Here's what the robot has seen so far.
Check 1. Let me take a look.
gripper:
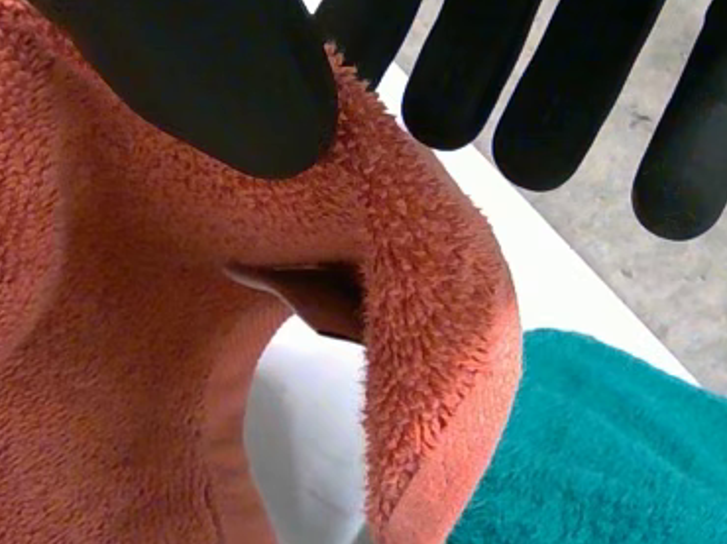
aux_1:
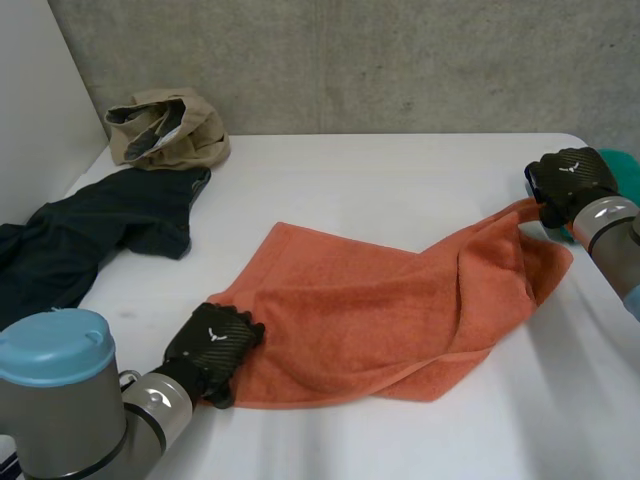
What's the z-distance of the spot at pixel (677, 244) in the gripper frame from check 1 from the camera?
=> 56.9 centimetres
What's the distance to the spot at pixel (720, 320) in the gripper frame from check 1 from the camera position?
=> 57.7 centimetres
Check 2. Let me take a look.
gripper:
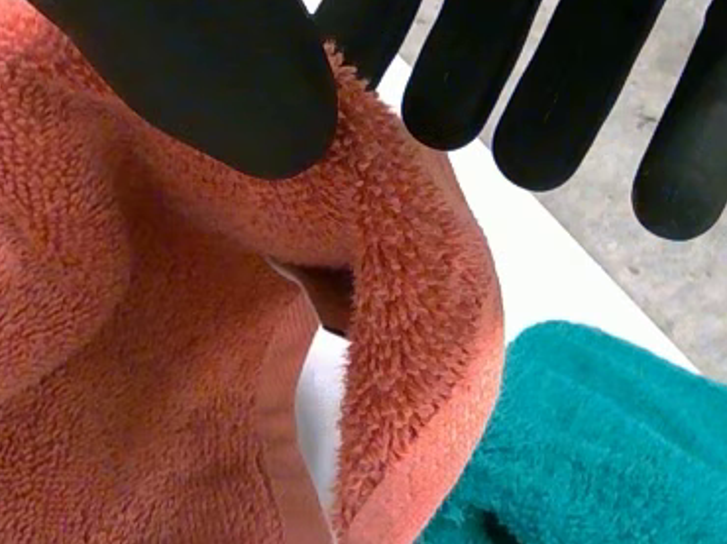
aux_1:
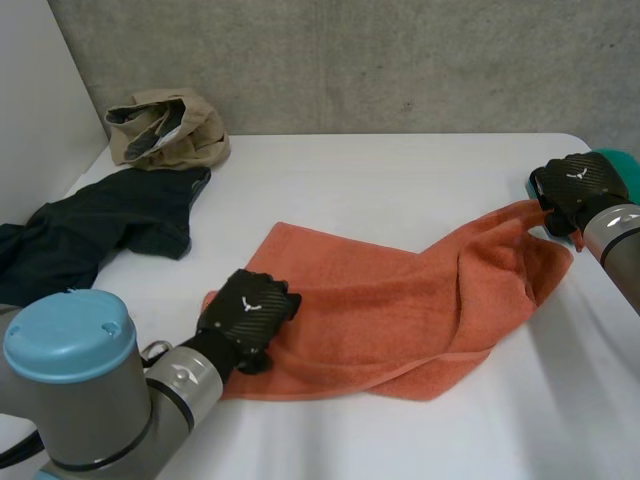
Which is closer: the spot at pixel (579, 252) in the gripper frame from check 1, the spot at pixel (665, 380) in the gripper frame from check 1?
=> the spot at pixel (665, 380) in the gripper frame from check 1
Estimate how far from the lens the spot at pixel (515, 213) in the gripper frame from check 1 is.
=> 57.1 centimetres
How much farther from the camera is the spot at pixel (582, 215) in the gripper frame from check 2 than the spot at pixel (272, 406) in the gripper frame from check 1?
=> 34.2 centimetres
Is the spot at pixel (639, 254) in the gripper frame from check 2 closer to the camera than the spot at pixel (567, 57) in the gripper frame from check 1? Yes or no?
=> no
